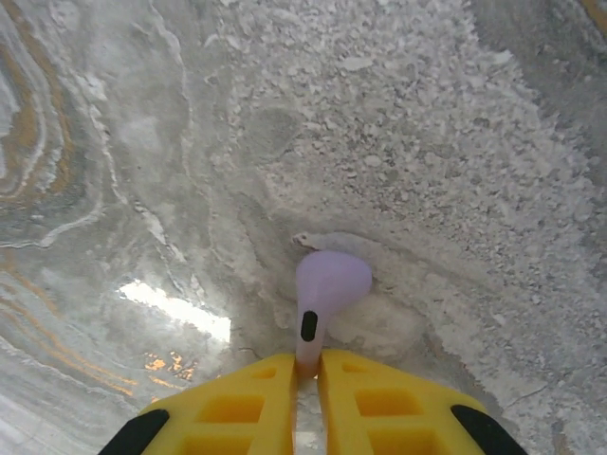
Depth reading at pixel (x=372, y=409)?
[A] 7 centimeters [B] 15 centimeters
[A] 7 centimeters

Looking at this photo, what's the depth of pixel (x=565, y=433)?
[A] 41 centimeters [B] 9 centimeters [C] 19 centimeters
[B] 9 centimeters

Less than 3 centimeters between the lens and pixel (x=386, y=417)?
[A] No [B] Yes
[A] No

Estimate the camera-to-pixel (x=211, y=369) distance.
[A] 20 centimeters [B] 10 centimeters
[B] 10 centimeters

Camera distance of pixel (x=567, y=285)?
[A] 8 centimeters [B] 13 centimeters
[A] 8 centimeters

